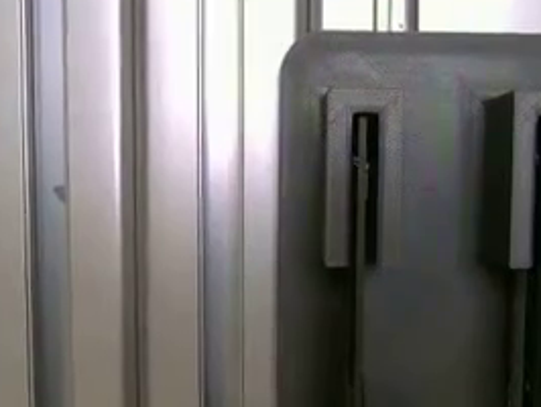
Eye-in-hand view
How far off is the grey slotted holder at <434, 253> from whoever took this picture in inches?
~7.0 inches.
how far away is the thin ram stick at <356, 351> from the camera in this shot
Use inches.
~6.9 inches.
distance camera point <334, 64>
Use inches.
~7.0 inches.
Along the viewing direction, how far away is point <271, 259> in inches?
~7.3 inches.
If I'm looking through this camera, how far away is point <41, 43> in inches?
~7.5 inches.
